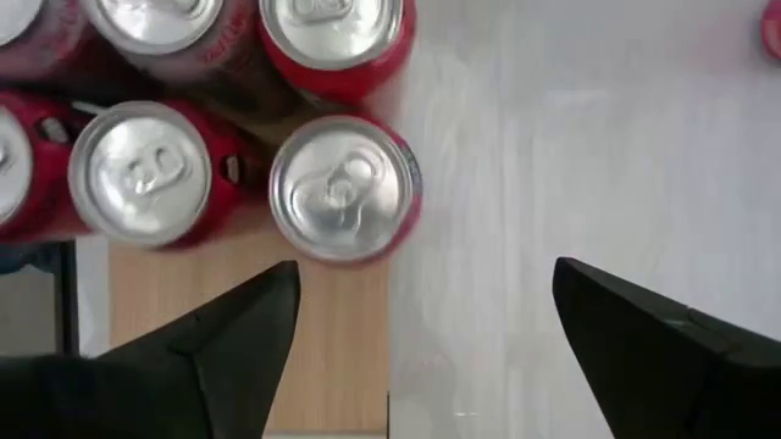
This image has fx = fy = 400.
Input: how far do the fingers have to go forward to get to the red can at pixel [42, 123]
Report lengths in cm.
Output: 6.2 centimetres forward.
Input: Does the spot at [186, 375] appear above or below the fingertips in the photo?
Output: In the photo, the spot at [186, 375] is below the fingertips.
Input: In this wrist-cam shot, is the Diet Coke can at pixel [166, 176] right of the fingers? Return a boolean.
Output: false
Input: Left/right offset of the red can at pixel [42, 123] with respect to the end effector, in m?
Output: Should be 0.146 metres to the left.
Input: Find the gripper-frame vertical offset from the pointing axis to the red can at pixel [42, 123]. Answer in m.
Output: Shift 0.037 metres up.
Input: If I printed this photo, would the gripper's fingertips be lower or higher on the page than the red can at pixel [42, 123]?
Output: The gripper's fingertips are lower in the photo.
